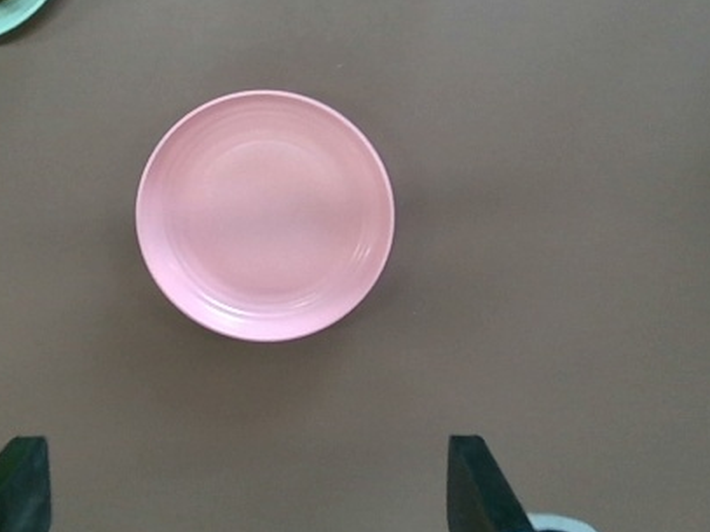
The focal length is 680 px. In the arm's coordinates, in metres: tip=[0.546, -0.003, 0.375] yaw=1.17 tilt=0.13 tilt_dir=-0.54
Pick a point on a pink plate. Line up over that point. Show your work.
Pink plate: pixel (266, 215)
Where the gripper would land: (288, 172)
Offset right in the image ≈ -0.019 m
Offset up in the image ≈ -0.035 m
Image right, in the arm's axes = (cos(yaw), sin(yaw)) = (cos(1.17), sin(1.17)) = (0.390, 0.921)
Image up, in the arm's axes = (-sin(yaw), cos(yaw)) = (-0.921, 0.390)
Move = offset right · image right + offset up · image up = -0.019 · (0.390, 0.921) + (-0.035) · (-0.921, 0.390) = (0.025, -0.031) m
Goal = tip + move = (0.546, -0.003) + (0.025, -0.031) = (0.571, -0.034) m
Length of the move = √(0.025² + (-0.031)²) = 0.040 m
Lined up already (within 0.02 m)? 0.040 ≥ 0.02, so no
